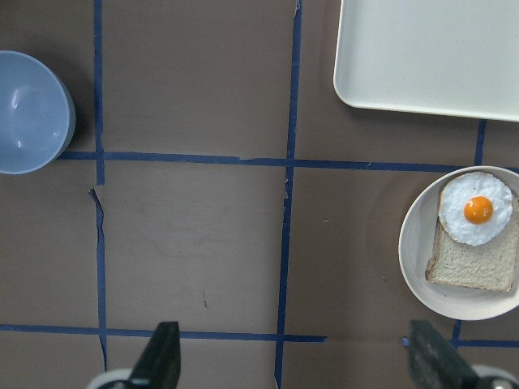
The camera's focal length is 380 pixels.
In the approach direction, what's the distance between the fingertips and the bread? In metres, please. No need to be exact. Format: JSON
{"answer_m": 0.32}
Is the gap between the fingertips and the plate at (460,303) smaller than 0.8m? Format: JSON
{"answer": true}
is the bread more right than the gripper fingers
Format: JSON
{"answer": true}
